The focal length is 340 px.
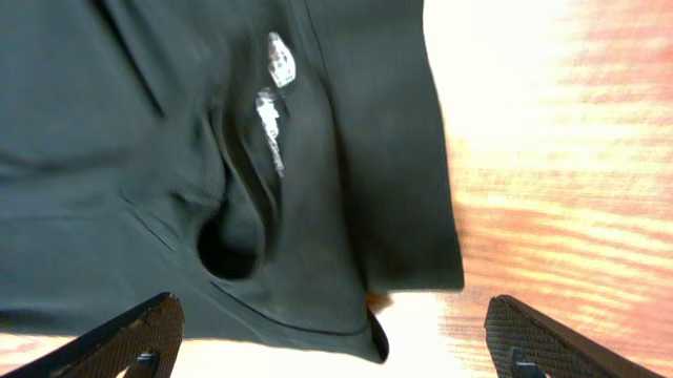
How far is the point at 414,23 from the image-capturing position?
176 millimetres

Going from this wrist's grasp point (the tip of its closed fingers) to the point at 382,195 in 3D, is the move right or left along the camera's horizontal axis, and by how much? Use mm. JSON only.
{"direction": "right", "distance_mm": 28}

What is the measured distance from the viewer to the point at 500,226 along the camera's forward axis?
0.188 m

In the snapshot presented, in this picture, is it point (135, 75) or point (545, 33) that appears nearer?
point (545, 33)

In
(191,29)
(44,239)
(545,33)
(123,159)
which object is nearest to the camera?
(545,33)

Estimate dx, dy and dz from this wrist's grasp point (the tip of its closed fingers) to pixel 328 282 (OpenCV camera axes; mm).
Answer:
(-3, 23, 112)

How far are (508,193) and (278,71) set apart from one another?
0.144 m

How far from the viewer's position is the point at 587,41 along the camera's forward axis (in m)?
0.161

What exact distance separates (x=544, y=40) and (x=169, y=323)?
19.7 cm

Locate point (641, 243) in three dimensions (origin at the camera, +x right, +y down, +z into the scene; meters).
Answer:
(0.158, 0.029, 0.174)

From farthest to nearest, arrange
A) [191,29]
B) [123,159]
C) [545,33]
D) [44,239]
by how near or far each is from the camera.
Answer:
[44,239] > [123,159] > [191,29] > [545,33]

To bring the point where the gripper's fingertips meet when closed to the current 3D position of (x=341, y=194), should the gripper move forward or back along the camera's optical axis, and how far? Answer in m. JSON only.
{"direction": "forward", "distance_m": 0.104}

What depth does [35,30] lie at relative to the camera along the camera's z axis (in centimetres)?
22.6

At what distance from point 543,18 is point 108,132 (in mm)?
266

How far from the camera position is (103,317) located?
0.268 meters

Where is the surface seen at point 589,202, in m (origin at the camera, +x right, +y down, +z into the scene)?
(0.133, 0.008, 0.175)

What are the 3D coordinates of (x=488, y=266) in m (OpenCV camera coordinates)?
(0.088, 0.045, 0.193)

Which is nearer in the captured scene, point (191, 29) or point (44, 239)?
point (191, 29)

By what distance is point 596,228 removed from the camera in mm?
177

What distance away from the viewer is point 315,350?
0.222 meters

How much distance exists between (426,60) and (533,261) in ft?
0.410

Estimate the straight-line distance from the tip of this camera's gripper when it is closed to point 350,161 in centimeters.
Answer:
11.4

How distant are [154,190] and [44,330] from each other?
7.01 inches

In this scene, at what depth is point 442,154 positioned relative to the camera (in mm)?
186

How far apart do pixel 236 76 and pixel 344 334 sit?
0.555ft

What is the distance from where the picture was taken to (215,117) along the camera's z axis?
203 mm
